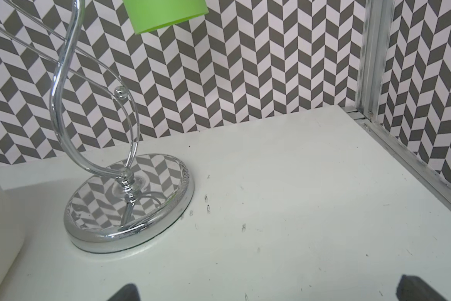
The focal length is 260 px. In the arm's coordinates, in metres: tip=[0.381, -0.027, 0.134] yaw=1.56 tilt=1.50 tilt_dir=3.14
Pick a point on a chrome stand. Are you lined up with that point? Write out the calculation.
Chrome stand: at (128, 198)
Where the gripper would land, going straight down: below the picture
Offset right in the picture ≈ -0.153 m
Offset up in the picture ≈ 0.174 m
Picture right, in the arm's axes = (cos(yaw), sin(yaw)) = (cos(1.56), sin(1.56)) = (0.011, 1.000)
Picture up, in the arm's axes = (-sin(yaw), cos(yaw)) = (-1.000, 0.011)
Move = offset right * picture right + offset up * picture up = -0.153 * (0.011, 1.000) + 0.174 * (-1.000, 0.011) = (-0.176, -0.151) m
New position = tip + move = (0.381, -0.027) + (-0.176, -0.151) = (0.205, -0.178) m
Distance to move = sqrt((-0.176)^2 + (-0.151)^2) = 0.232 m
Lined up (within 0.02 m)? 0.232 >= 0.02, so no
